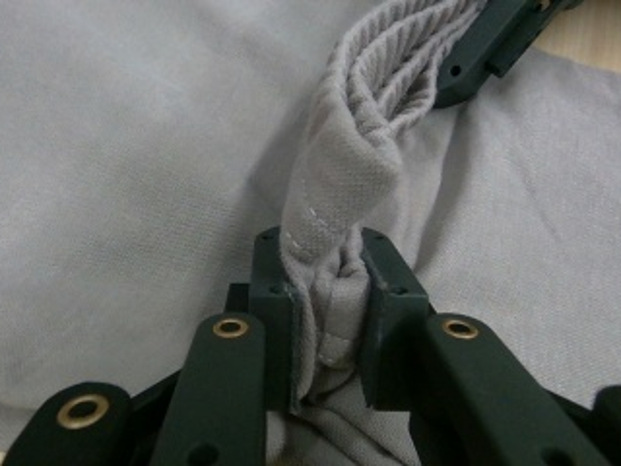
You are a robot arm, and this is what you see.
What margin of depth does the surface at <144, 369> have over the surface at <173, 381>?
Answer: 0.8 inches.
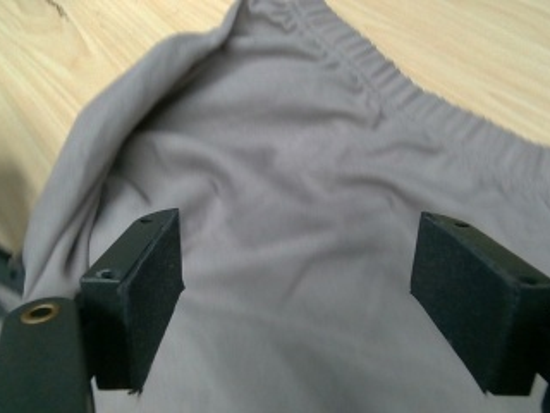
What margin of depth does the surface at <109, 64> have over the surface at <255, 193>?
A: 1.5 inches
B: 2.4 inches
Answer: B: 2.4 inches
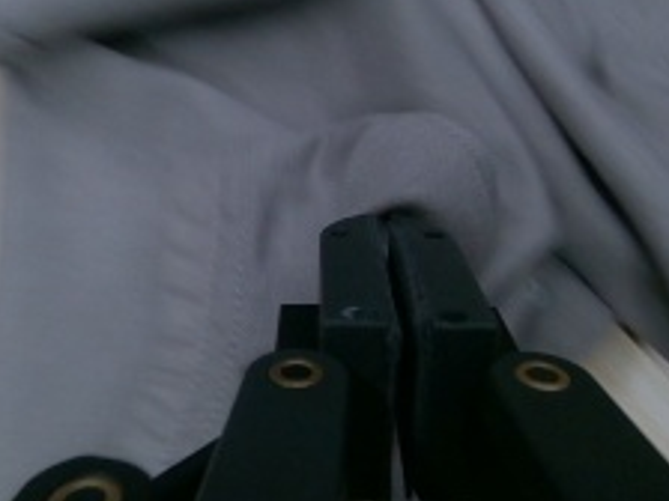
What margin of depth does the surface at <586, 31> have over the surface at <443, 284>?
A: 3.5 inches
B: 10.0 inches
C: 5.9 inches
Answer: A: 3.5 inches
